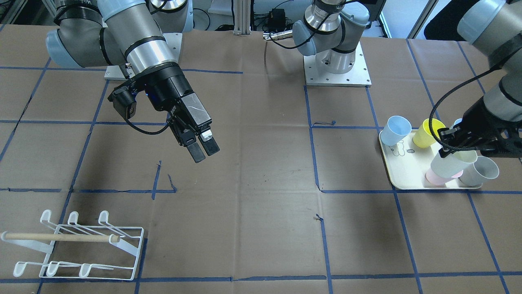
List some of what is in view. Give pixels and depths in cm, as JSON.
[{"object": "aluminium frame post", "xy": [242, 7], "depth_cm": 108.8}]
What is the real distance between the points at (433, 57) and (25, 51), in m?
1.64
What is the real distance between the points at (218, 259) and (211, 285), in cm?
6.2
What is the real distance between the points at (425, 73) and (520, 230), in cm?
63.8
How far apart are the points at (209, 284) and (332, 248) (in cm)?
34.3
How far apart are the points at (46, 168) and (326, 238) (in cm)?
85.7
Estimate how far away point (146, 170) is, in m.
0.87
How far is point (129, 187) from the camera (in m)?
0.84
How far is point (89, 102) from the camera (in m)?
0.99
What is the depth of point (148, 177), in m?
0.86
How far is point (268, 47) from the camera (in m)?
1.14
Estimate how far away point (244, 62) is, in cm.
111.8
